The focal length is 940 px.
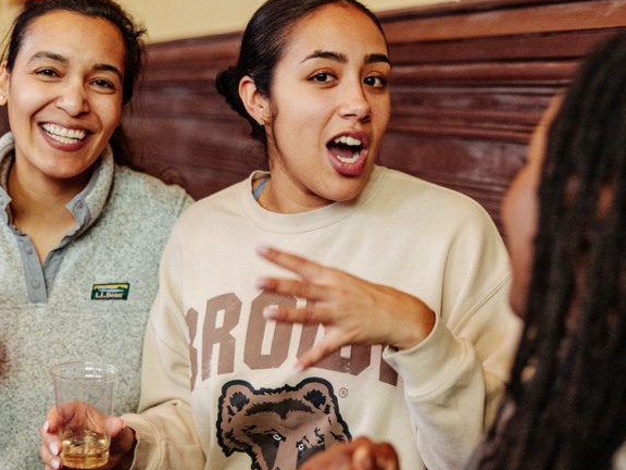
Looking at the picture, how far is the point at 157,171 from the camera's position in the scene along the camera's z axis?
7.49 ft

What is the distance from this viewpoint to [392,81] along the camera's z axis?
2384 mm

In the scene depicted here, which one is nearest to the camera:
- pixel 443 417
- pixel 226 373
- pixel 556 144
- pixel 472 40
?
pixel 556 144

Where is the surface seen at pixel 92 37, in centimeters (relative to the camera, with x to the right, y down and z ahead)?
(-42, -37, 178)

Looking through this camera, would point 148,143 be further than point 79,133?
Yes

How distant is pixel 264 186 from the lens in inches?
69.7

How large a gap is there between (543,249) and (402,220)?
653 mm

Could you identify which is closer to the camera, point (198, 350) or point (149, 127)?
point (198, 350)

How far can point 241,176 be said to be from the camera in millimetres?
3221

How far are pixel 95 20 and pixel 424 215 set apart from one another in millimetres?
751

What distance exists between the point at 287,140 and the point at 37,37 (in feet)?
1.78

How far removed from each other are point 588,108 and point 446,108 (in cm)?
133

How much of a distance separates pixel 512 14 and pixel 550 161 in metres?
1.15

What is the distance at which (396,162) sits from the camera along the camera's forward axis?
7.86 ft

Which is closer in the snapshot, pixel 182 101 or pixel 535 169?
pixel 535 169

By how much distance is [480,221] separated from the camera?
1.57 meters

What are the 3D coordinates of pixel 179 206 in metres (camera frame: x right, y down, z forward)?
(-0.27, -0.06, 1.89)

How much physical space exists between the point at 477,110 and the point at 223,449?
0.97 metres

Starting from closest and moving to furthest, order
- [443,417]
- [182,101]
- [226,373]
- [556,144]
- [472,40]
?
[556,144], [443,417], [226,373], [472,40], [182,101]

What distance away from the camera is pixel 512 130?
2013mm

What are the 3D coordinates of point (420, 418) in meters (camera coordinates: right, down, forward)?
(0.15, 0.26, 1.34)

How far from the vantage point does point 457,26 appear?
2.15 meters

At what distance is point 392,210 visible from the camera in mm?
1598
